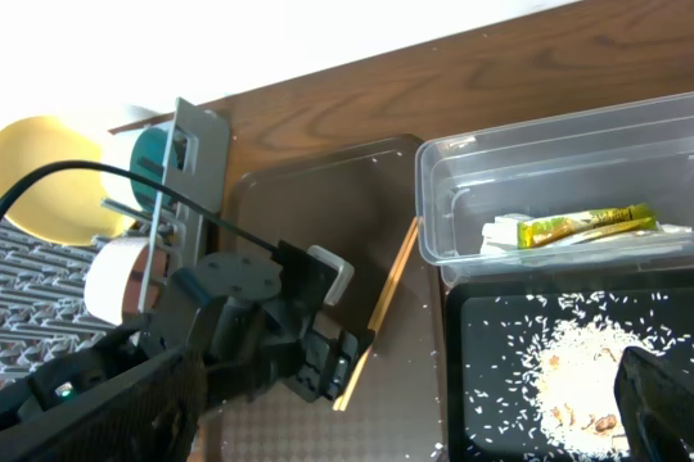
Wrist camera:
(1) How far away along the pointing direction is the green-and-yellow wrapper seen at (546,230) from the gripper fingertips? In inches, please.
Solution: 12.4 inches.
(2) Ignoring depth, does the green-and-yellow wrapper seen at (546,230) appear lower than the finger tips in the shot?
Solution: No.
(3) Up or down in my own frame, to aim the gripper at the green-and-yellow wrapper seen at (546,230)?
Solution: Down.
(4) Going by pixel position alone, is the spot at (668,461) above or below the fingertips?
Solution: Below.
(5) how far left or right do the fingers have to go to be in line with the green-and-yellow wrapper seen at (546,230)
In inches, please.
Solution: Right 5.6 inches.
